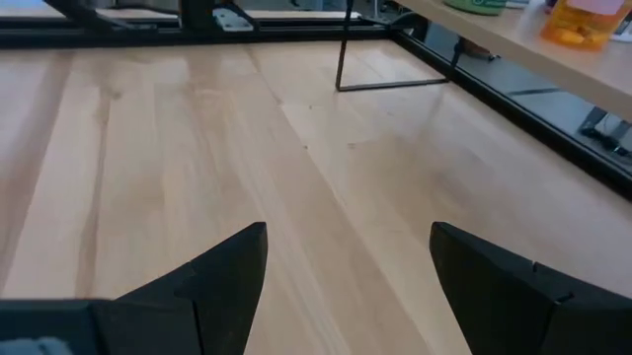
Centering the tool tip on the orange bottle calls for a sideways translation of 16.1cm to the right.
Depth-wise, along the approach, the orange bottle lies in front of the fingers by 13.1cm.
